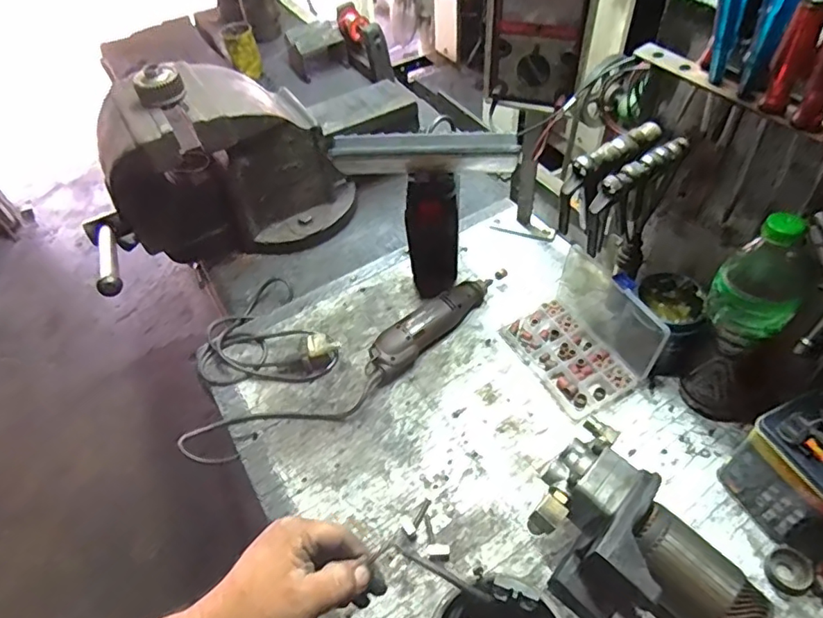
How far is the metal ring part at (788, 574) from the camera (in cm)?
53.5
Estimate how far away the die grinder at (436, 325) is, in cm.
75.6
